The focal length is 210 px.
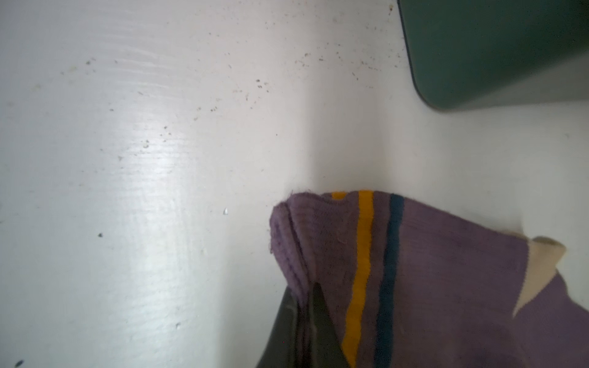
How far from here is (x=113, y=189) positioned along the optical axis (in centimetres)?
9.6

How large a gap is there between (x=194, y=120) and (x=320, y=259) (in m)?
0.09

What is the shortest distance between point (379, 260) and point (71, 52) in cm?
18.6

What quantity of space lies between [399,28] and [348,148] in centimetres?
9.4

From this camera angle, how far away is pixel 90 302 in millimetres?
90

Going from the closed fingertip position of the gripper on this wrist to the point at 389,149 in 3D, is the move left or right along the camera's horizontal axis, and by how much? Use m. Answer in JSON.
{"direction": "right", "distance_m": 0.059}

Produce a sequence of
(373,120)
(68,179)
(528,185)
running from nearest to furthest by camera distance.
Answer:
(68,179), (373,120), (528,185)

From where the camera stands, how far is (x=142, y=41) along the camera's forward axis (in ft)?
0.34

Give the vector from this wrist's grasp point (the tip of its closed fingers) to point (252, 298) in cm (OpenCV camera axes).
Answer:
(-2.4, 0.7, 1.2)

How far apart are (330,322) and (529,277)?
161 mm

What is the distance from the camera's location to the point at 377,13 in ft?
0.47

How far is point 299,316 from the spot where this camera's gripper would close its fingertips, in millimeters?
20

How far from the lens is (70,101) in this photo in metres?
0.10

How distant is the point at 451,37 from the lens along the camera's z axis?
11.2 cm

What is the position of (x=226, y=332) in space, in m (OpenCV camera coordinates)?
(-0.037, 0.071, 0.102)

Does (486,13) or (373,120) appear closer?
(486,13)

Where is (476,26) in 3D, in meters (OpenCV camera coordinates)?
(0.085, -0.069, 0.100)

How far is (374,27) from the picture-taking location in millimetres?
142

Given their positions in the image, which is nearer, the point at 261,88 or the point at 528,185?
the point at 261,88

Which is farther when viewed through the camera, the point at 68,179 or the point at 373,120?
the point at 373,120

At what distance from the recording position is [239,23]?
0.12 meters

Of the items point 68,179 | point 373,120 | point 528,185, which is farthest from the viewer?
point 528,185

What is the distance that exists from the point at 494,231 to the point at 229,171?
174 mm

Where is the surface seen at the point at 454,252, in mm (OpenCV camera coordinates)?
(99, 45, 133)

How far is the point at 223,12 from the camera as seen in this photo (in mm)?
117

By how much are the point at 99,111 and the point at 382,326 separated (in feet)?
0.59

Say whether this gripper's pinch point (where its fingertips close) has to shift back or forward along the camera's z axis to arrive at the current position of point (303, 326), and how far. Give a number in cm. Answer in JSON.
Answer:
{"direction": "back", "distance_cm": 2.2}
